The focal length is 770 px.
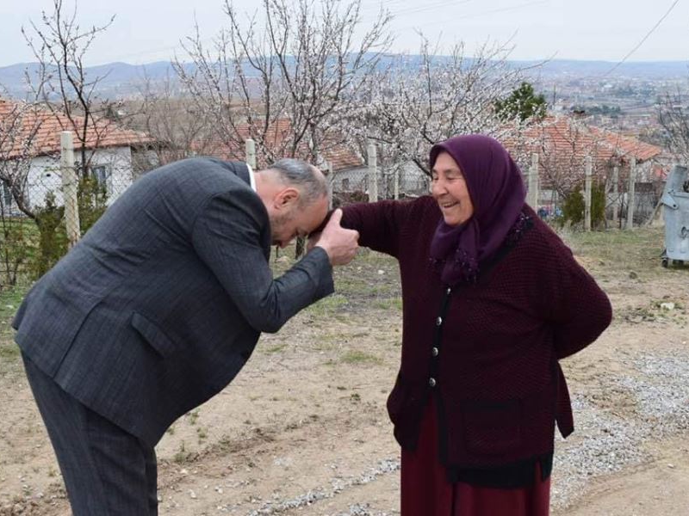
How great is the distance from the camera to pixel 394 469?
4.32 m

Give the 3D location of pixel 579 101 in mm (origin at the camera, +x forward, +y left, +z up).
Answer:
(28611, -8717, 5807)

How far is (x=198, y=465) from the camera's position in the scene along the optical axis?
424cm

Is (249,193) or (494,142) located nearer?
(249,193)

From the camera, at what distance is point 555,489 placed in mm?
4206

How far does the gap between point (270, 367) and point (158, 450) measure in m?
1.53

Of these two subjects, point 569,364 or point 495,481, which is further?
point 569,364

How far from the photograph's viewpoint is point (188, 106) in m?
17.0

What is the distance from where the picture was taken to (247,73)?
11.6 m

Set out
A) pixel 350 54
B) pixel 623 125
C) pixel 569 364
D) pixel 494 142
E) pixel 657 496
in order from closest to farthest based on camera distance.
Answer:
pixel 494 142 < pixel 657 496 < pixel 569 364 < pixel 350 54 < pixel 623 125

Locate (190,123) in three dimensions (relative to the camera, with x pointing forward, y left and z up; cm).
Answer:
(1873, 376, 329)

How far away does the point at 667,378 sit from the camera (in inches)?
234

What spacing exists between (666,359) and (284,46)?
283 inches

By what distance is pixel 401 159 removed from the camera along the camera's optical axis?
1422 centimetres

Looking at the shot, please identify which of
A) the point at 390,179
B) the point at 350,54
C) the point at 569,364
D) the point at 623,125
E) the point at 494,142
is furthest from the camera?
the point at 623,125

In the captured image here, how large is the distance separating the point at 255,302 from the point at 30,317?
2.08ft

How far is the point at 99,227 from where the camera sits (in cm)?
210

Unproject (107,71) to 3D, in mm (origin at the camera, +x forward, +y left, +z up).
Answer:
(10479, 3246, 2551)

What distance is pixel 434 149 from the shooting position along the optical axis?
2.58 metres

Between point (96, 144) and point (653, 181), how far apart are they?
19569 mm

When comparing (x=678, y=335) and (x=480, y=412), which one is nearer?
(x=480, y=412)

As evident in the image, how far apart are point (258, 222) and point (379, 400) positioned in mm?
3376

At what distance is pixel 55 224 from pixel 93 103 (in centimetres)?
406
